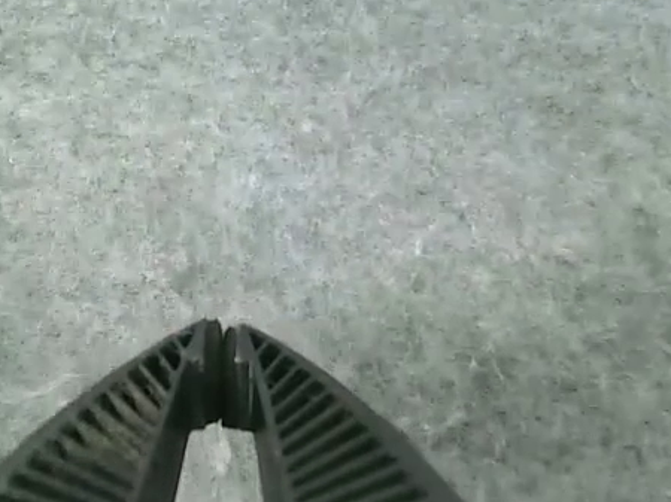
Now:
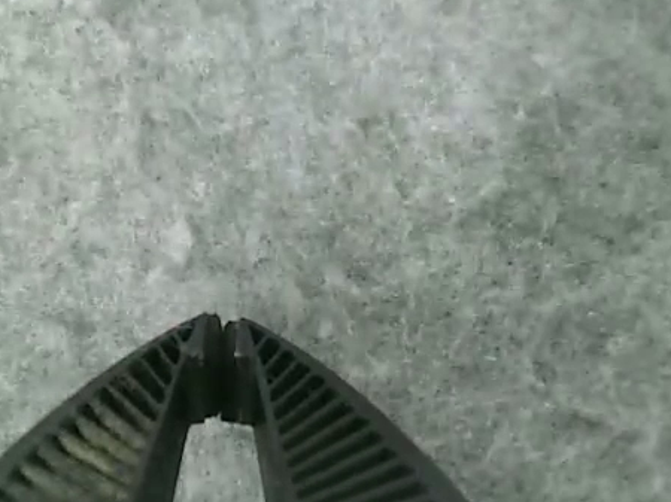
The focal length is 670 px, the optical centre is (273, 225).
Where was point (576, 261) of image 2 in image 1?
[524, 480]
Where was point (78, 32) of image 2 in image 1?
[154, 298]
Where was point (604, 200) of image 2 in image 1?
[541, 432]
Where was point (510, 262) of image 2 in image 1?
[474, 480]
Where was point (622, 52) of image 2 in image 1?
[544, 321]
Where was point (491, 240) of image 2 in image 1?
[458, 462]
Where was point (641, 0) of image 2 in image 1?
[555, 284]
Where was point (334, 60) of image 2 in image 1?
[337, 321]
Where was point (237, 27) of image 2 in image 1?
[268, 297]
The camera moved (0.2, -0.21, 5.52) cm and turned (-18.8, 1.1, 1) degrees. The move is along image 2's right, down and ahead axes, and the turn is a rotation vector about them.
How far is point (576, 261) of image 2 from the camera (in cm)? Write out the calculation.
Same point in image 1: (524, 480)
Lens distortion: small
With the camera's turn undone = (524, 480) rotated by (18.8, -1.1, -1) degrees = (496, 244)
Parallax in x = 496 − 576 = -80 px
Pixels from centre = 496 − 273 = 223 px
Depth = (focal length × move right − pixels from centre × move ahead) ÷ parallax = (670 × 0.2 − 223 × 5.52) ÷ (-80) = (134 − 1230.96) ÷ (-80) = -1096.96 ÷ (-80) = 13.7 cm
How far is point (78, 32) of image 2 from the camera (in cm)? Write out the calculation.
Same point in image 1: (154, 298)
Lens distortion: small
With the camera's turn undone = (154, 298) rotated by (18.8, -1.1, -1) degrees = (138, 78)
Parallax in x = 138 − 78 = 60 px
Pixels from centre = 138 − 273 = -135 px
Depth = (focal length × move right − pixels from centre × move ahead) ÷ parallax = (670 × 0.2 − (-135) × 5.52) ÷ 60 = (134 − (-745.2)) ÷ 60 = 879.2 ÷ 60 = 14.7 cm
